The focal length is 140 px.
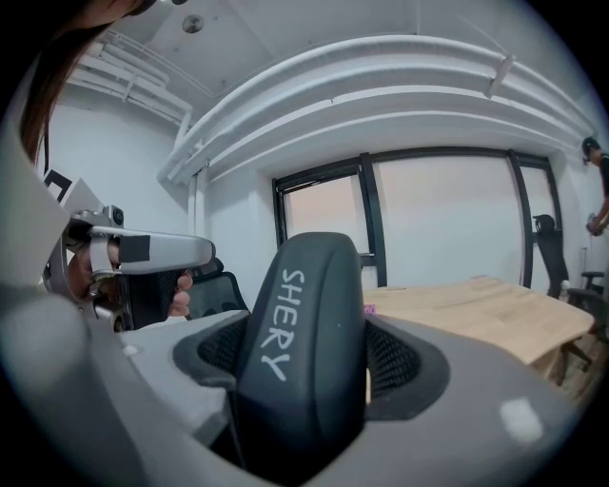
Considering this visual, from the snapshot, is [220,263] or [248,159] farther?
[248,159]

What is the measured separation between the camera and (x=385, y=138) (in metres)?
0.884

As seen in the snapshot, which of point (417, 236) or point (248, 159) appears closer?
point (417, 236)

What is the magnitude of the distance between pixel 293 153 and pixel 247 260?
100.8cm

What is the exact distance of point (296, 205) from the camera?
4.670ft

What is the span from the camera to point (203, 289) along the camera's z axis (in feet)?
2.780

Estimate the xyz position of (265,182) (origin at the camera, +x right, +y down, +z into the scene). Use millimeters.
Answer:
(-397, -585, 1328)

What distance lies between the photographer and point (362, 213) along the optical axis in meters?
1.203

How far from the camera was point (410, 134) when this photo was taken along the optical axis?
2.634 ft

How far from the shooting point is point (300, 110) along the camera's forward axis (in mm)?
888

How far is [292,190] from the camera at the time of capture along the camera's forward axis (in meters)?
1.388

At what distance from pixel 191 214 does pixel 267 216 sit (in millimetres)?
847

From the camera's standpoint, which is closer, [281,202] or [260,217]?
[260,217]

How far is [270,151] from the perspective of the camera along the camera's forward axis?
114.6 cm

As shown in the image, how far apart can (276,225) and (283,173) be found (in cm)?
53.1

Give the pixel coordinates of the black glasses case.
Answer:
(303,353)

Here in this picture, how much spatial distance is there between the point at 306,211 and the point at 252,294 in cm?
94.7

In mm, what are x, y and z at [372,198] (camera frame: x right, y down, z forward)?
(530, -347, 1068)
